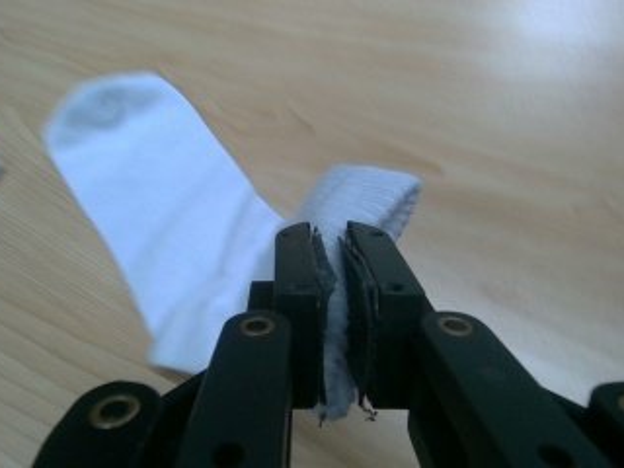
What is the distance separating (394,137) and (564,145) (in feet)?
0.280

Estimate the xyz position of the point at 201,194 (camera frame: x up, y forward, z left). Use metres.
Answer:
(0.022, 0.225, 0.059)

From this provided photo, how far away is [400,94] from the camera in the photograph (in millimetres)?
241

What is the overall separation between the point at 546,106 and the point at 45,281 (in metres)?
0.281

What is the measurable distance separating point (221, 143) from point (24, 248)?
0.398ft

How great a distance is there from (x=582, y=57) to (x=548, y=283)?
0.136m

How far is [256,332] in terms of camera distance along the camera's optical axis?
7.0cm

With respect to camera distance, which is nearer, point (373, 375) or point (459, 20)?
point (373, 375)

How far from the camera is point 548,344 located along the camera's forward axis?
18.6 centimetres

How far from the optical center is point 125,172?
0.234 metres

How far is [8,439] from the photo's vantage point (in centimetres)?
18.6

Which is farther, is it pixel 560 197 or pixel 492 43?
pixel 492 43

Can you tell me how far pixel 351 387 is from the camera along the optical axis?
0.091m

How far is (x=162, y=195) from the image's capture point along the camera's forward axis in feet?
0.743

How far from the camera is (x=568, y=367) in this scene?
0.182 metres

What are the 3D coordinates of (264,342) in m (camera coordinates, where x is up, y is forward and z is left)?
(-0.017, 0.068, 0.008)

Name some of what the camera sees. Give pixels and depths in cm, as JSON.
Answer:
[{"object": "ribbed cuff", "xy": [361, 209], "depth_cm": 11.1}]

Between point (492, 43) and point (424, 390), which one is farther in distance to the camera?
point (492, 43)
